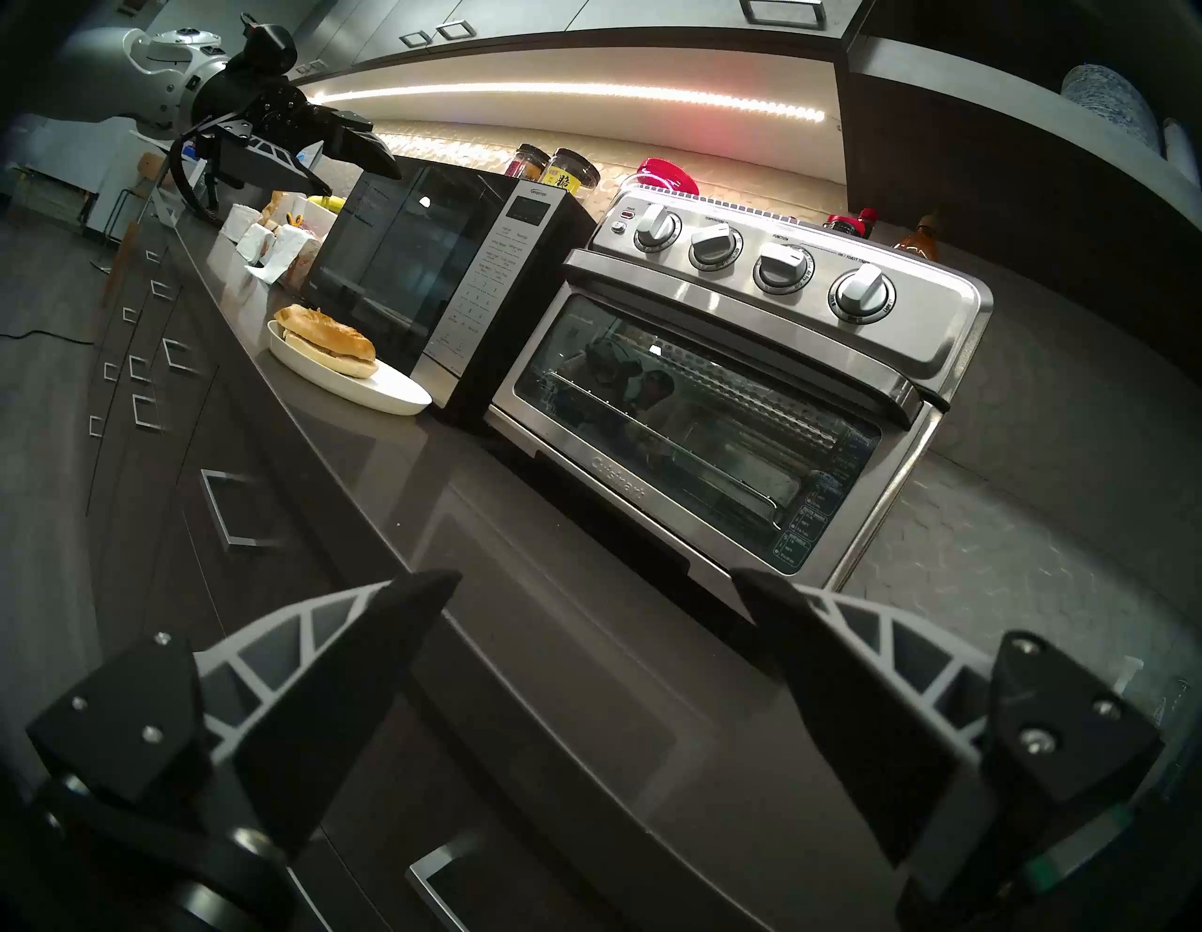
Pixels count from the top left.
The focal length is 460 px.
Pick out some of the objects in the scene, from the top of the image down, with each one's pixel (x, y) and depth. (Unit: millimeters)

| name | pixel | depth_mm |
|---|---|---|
| jar with black lid | [529, 162] | 845 |
| jar with black lid | [568, 170] | 775 |
| red object | [652, 172] | 748 |
| red object | [861, 227] | 517 |
| sauce bottle | [921, 242] | 497 |
| black microwave | [448, 270] | 571 |
| bread bagel | [320, 330] | 456 |
| white oval dish | [388, 390] | 501 |
| silver toaster oven | [760, 390] | 385 |

